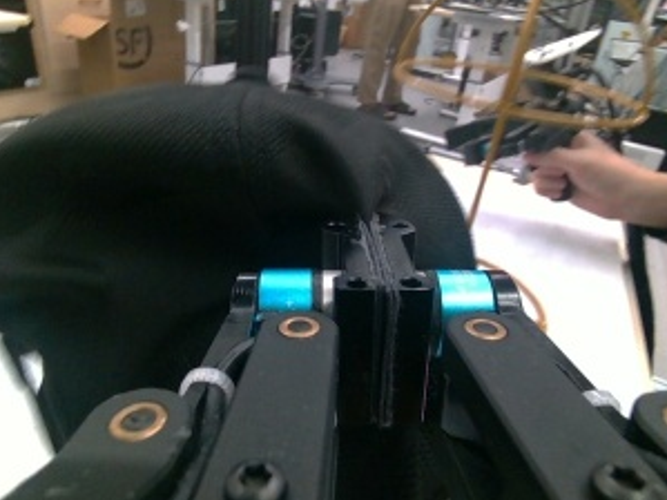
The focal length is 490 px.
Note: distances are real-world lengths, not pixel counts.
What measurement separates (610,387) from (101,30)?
8.637 ft

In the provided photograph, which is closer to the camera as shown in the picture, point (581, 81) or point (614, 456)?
point (614, 456)

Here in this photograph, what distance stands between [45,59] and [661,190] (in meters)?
2.762

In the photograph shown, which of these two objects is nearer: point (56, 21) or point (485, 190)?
point (485, 190)

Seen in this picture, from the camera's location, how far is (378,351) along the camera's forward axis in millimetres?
91

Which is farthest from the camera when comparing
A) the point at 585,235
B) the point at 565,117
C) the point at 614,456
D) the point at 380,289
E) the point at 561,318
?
the point at 585,235

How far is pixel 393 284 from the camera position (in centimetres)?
8.9

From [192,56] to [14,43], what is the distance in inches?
32.41

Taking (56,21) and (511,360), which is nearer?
(511,360)

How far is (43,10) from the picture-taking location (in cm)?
231.8

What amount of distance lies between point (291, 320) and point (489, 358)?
0.100 feet

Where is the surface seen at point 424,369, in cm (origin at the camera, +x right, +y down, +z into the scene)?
(1.7, 2.2, 9.2)

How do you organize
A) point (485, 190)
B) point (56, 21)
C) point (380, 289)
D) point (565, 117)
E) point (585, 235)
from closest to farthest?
point (380, 289) < point (565, 117) < point (585, 235) < point (485, 190) < point (56, 21)

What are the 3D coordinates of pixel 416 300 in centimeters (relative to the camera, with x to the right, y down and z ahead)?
(1.5, 0.9, 8.7)

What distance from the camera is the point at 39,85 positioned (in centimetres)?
239.8

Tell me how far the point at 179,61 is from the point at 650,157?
269.4 cm

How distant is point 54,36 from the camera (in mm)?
2402

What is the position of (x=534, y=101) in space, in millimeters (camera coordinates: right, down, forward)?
(205, -152, 498)

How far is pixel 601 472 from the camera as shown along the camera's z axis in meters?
0.049

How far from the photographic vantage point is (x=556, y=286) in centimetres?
47.5

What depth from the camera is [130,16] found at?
7.636 feet

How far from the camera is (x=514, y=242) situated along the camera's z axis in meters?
0.549
